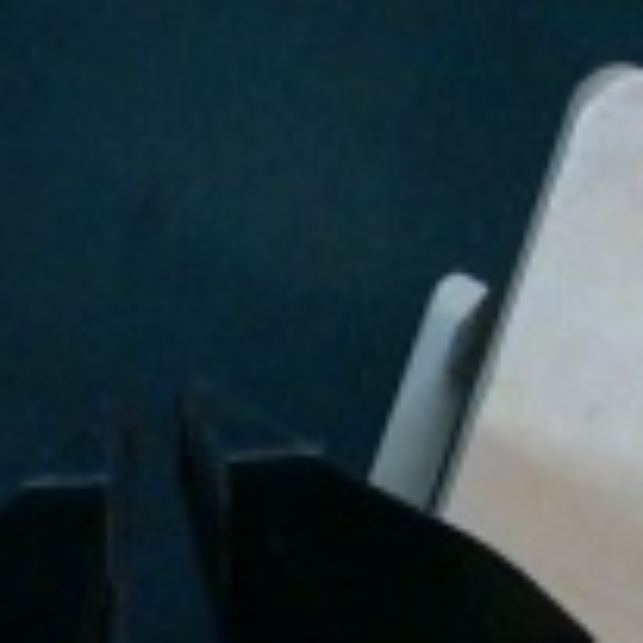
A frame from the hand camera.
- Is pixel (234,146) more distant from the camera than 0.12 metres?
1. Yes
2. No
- 1.
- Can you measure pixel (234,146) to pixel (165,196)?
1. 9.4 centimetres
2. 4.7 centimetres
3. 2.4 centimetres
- 3.
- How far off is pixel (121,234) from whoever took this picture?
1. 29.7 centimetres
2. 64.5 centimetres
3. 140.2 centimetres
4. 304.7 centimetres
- 1.
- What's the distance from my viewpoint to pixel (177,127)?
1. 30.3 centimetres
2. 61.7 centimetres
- 1.
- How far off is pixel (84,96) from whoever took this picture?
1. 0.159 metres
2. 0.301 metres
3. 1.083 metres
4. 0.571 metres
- 2.
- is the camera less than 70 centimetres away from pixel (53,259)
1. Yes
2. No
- 1.
